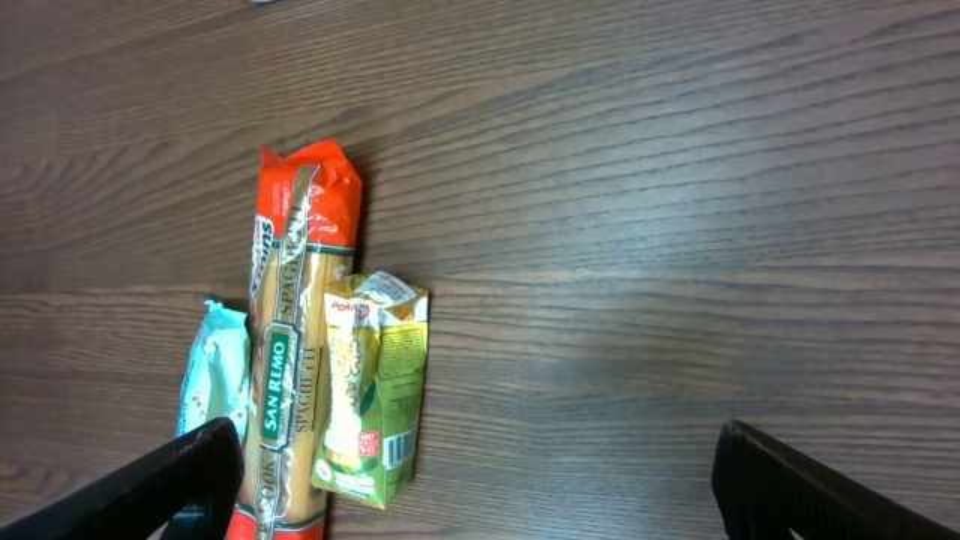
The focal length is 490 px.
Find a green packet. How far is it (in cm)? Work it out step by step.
Location: (375, 308)
Edge pixels: (363, 502), (379, 271)
Span in the image = √((379 - 363)² + (502 - 271)²) = 232 px
Actual span ≈ 13.7 cm
Depth = focal length · actual span / span in the image = 490 · 13.7 / 232 = 28.9 cm
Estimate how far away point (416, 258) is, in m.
0.321
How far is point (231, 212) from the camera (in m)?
0.372
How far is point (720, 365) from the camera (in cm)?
26.2
